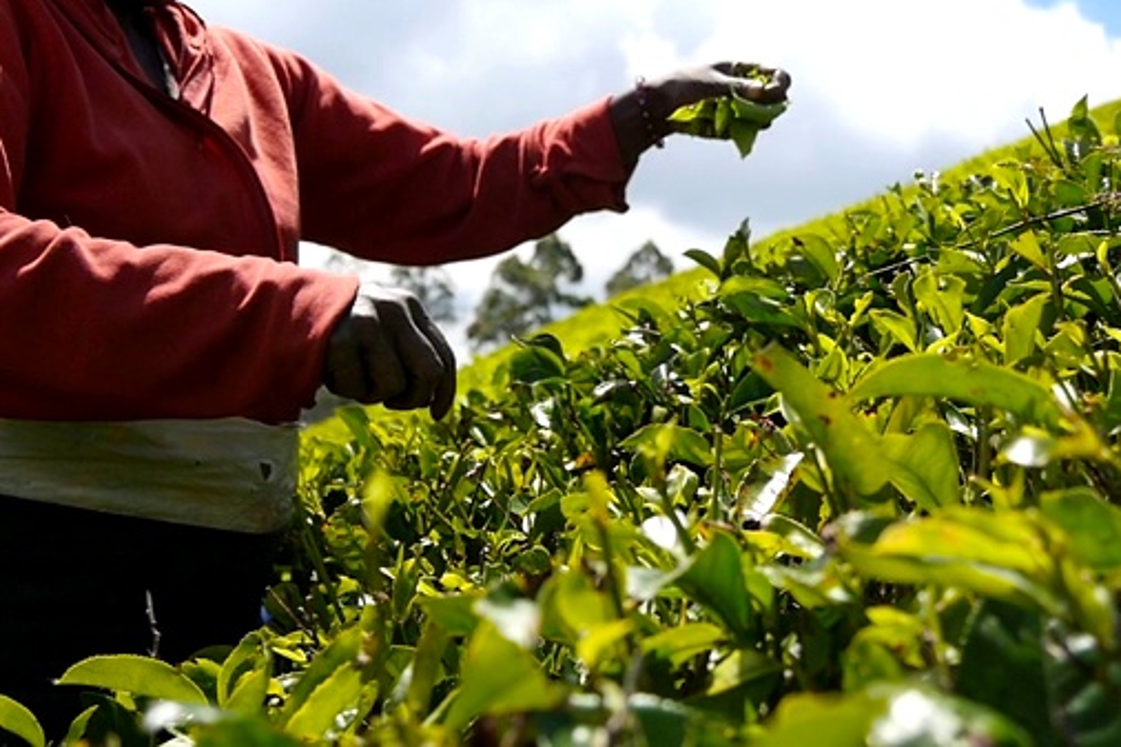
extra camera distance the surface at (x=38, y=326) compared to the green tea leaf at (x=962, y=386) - 0.38m
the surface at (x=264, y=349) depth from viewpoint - 1.39m
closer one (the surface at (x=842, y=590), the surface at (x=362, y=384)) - The surface at (x=842, y=590)
